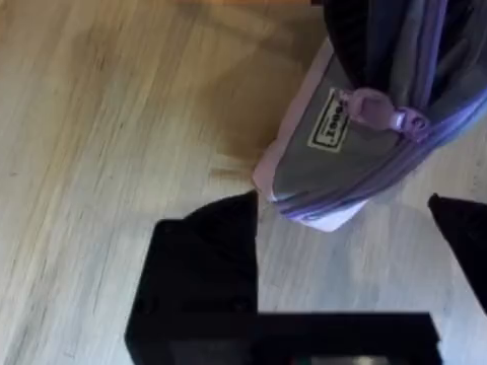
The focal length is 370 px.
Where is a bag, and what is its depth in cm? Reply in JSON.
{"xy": [419, 60], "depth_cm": 17.8}
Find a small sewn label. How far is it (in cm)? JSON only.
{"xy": [331, 126], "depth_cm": 20.6}
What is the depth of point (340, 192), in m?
0.198
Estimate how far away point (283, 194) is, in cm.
22.1
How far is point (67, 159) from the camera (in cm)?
26.8
